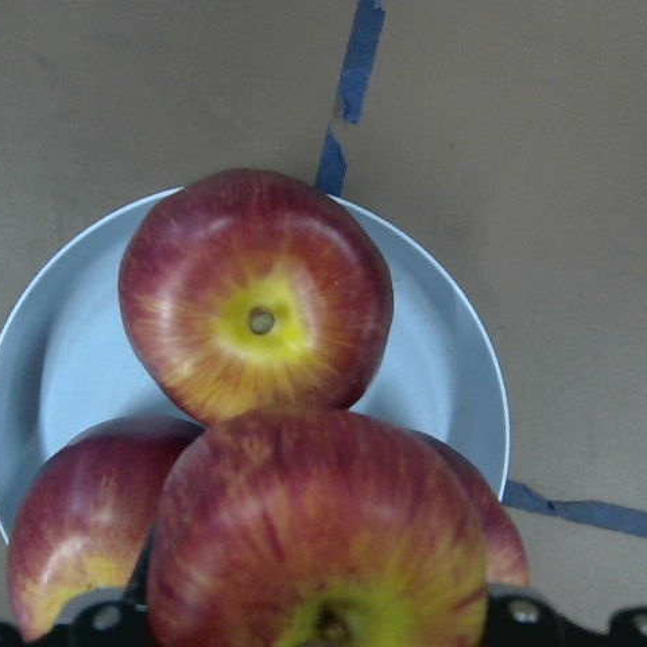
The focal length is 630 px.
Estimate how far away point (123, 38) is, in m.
0.218
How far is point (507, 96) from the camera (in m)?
0.217
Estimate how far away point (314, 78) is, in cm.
21.8
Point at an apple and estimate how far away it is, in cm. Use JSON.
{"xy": [317, 539], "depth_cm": 10.5}
